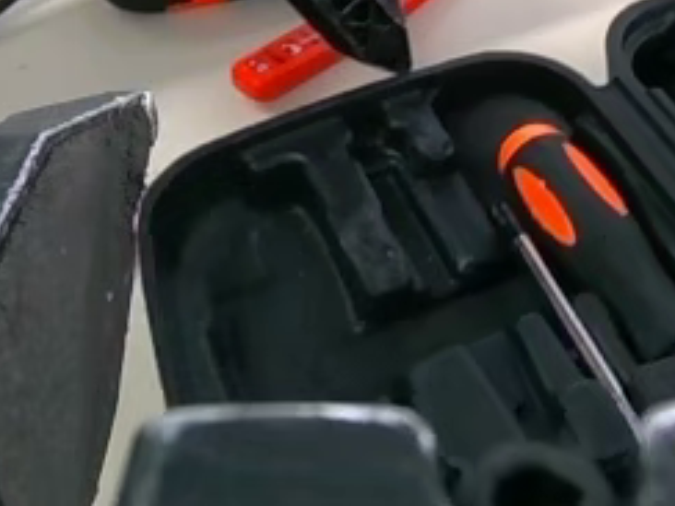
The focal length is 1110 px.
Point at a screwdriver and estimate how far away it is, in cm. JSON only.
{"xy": [560, 192], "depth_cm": 29.7}
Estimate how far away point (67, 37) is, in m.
0.397
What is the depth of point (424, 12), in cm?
40.5
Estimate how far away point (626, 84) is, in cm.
32.6
